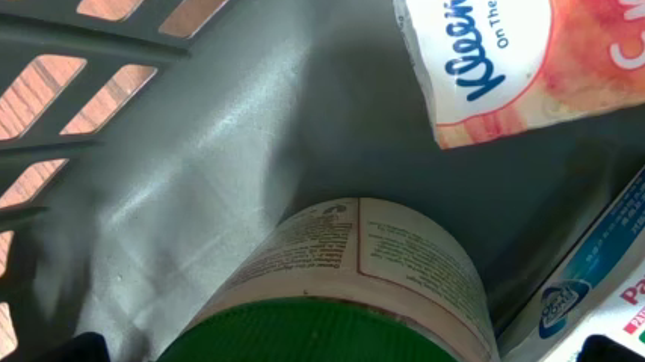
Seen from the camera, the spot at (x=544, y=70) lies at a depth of 3.6 in.
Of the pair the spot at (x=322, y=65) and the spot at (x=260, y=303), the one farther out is the spot at (x=322, y=65).
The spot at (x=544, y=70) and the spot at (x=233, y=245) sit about 3.8 in from each other.
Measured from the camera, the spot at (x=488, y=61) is 3.6 in away.
